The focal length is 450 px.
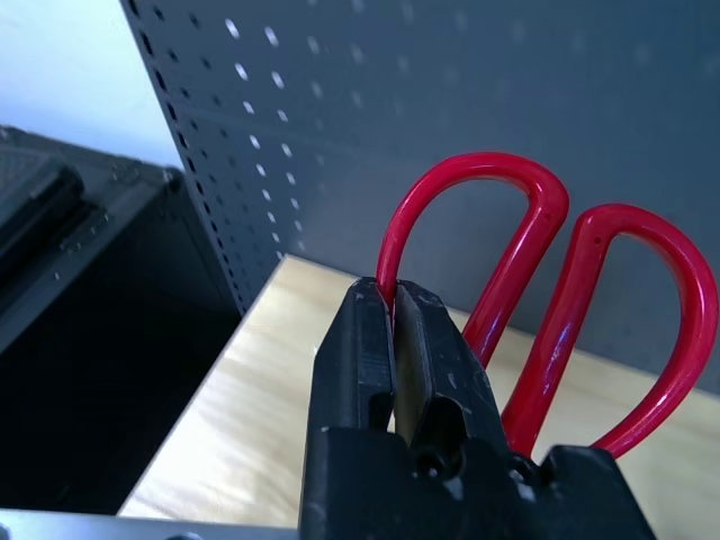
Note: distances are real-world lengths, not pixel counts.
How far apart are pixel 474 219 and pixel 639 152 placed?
95 millimetres

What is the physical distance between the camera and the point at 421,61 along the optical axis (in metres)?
0.203

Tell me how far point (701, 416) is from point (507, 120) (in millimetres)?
229

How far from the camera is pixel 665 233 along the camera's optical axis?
10.7cm

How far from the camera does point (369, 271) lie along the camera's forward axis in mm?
357

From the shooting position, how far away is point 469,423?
2.90 inches

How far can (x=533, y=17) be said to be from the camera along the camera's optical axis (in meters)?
0.171

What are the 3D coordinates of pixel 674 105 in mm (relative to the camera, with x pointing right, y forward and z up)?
(131, 176, 69)

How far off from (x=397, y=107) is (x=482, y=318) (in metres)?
0.151

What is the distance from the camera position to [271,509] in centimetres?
26.0

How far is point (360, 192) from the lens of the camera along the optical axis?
0.955ft

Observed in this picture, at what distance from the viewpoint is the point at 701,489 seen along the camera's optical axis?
0.249 meters

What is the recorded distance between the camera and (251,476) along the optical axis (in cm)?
27.1

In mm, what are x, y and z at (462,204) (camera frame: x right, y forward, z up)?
(65, 263, 42)

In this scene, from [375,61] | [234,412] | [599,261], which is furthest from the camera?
[234,412]

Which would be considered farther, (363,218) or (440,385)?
(363,218)

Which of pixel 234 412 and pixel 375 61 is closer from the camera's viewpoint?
pixel 375 61

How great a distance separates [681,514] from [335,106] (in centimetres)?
30.0

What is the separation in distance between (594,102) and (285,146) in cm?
17.8

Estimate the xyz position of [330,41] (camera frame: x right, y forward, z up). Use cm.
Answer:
(-1.2, 21.3, 11.4)

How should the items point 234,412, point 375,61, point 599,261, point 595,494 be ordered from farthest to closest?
1. point 234,412
2. point 375,61
3. point 599,261
4. point 595,494

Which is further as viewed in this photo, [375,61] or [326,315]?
[326,315]

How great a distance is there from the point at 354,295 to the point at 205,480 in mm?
224
